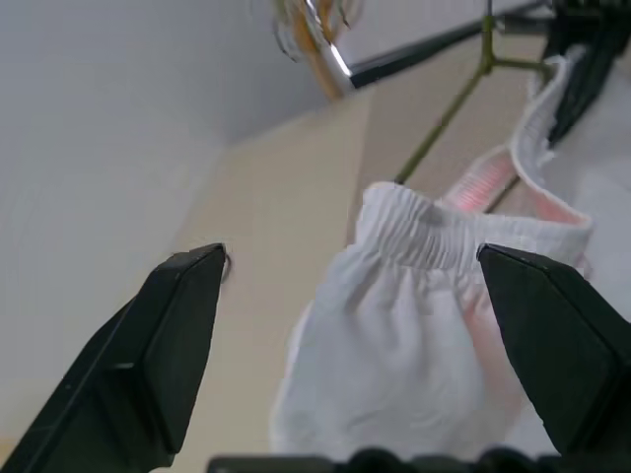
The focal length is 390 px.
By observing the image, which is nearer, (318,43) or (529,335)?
(529,335)

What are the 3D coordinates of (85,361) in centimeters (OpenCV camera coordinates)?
(-3.7, 2.0, 6.1)

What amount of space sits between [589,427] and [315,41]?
0.669 m

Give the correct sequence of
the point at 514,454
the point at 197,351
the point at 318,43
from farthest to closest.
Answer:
1. the point at 318,43
2. the point at 197,351
3. the point at 514,454

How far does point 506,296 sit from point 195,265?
0.073 meters

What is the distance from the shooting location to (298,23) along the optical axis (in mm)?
634

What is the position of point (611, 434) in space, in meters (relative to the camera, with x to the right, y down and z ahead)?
(0.049, 0.033, 0.064)

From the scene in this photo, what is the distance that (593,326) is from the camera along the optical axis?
0.065 meters

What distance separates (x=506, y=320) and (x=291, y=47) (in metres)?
0.659

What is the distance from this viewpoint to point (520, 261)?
0.289 ft

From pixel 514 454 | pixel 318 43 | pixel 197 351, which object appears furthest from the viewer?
pixel 318 43

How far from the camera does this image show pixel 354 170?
553 millimetres

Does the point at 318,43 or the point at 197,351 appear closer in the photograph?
the point at 197,351

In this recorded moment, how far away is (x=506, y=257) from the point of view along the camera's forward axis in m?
0.095

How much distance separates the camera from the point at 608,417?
6.4 centimetres

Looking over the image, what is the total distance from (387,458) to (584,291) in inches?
1.97

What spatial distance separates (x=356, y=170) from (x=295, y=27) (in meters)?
0.285

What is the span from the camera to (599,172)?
0.302m

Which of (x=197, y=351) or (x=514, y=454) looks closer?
(x=514, y=454)

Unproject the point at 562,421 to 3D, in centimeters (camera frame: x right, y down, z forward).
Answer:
(4.6, 3.5, 7.2)

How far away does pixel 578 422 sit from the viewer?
6.7cm

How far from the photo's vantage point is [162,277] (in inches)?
2.99

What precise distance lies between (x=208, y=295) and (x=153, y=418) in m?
0.030
